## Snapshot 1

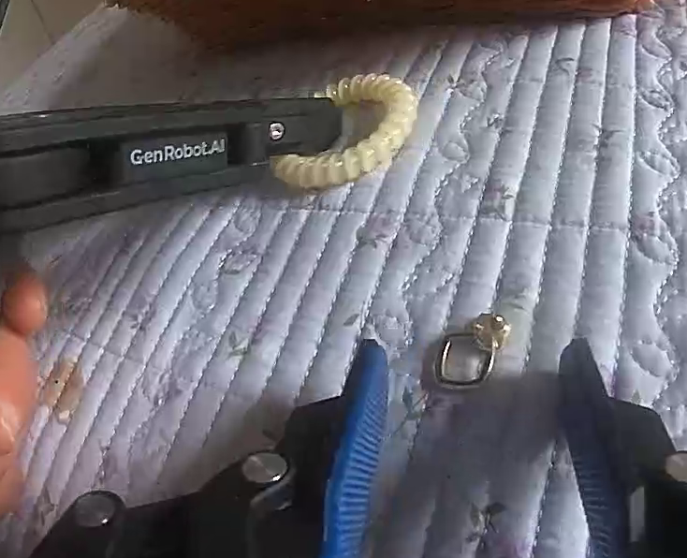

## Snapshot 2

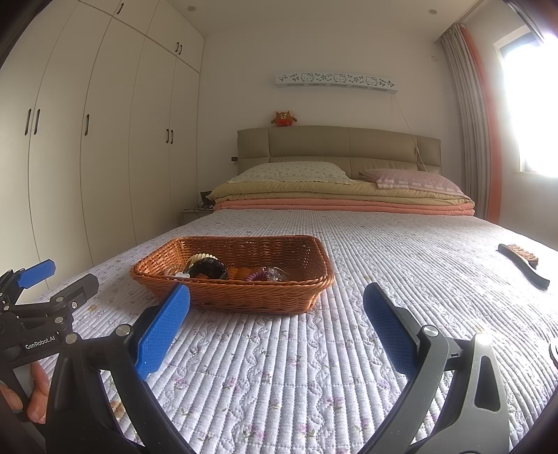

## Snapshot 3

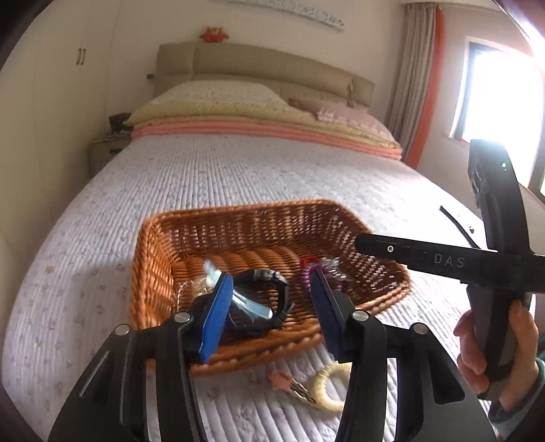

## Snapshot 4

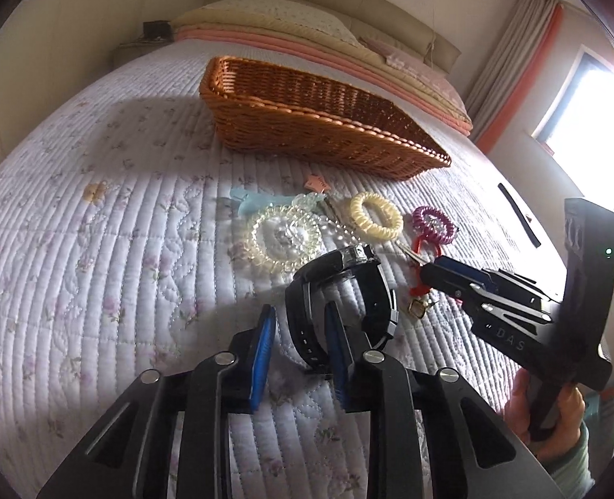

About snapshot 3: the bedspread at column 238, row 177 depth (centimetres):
50.3
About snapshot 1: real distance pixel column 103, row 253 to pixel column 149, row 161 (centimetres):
11.6
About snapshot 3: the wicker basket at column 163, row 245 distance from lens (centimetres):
22.6
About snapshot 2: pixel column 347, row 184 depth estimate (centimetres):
113.3
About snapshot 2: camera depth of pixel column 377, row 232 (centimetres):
67.7
